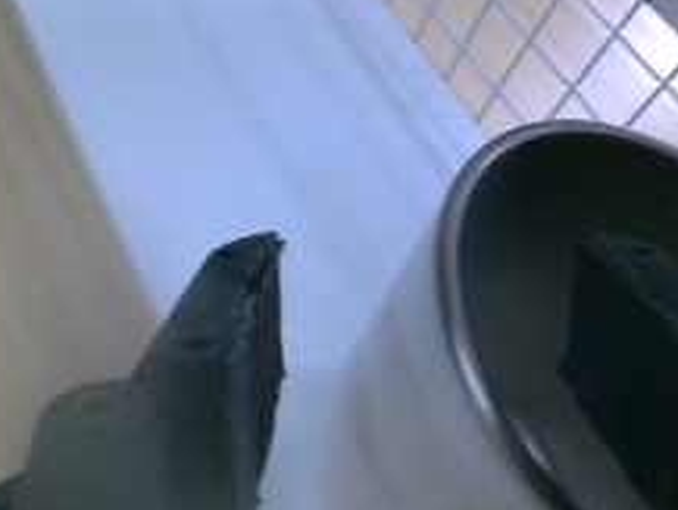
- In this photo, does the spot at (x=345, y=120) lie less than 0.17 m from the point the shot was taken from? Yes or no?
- No
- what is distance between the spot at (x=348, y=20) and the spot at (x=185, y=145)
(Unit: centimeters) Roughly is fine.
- approx 12 cm
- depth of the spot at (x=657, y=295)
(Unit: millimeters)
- Around 82 mm.
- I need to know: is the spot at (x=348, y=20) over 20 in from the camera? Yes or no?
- No
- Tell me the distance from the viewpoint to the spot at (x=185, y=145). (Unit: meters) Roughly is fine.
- 0.24 m.
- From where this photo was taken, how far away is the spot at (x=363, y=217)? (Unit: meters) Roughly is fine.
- About 0.25 m.
